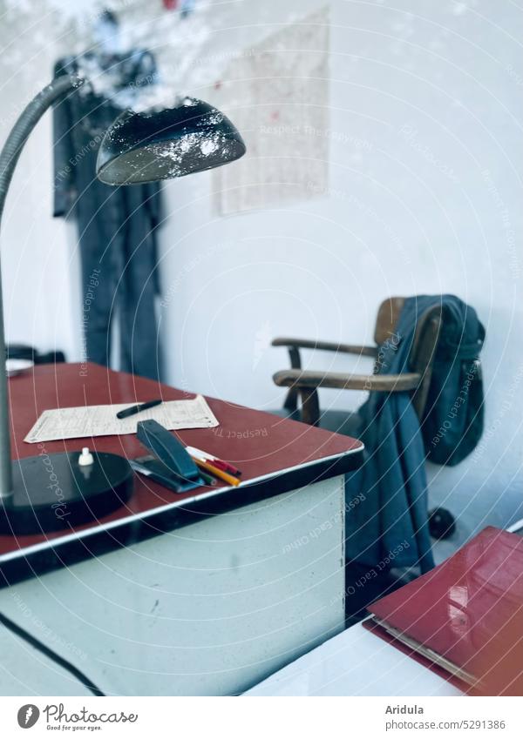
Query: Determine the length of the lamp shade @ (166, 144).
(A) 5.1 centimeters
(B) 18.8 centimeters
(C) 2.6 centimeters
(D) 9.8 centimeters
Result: B
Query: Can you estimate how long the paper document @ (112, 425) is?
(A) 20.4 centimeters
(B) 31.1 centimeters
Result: B
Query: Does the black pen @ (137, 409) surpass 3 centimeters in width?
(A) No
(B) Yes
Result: A
